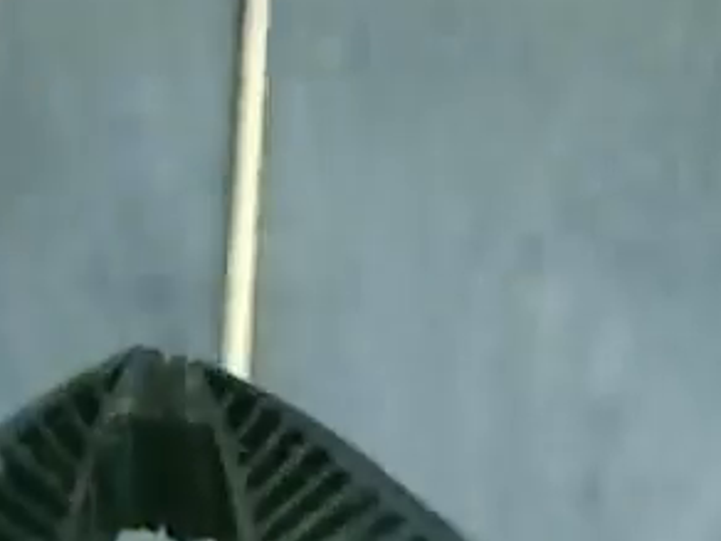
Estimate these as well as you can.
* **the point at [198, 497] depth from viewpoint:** 4.6 inches.
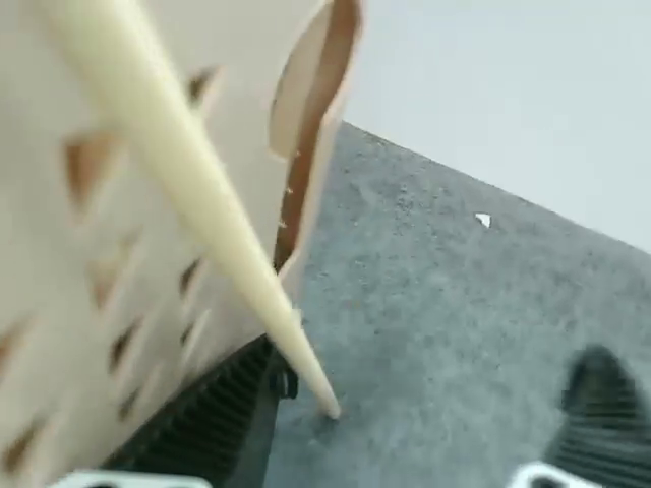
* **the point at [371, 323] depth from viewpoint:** 7.9 inches.
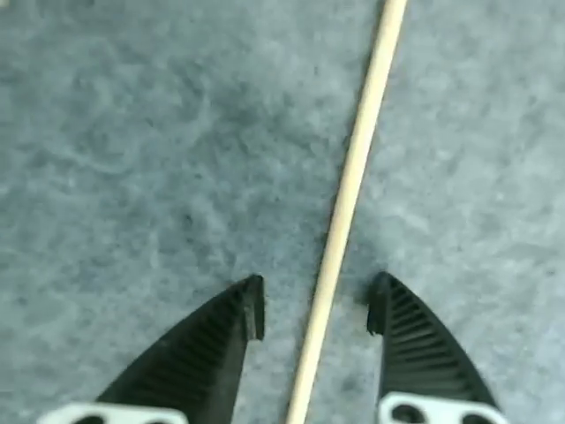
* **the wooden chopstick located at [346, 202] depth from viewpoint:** 5.2 inches.
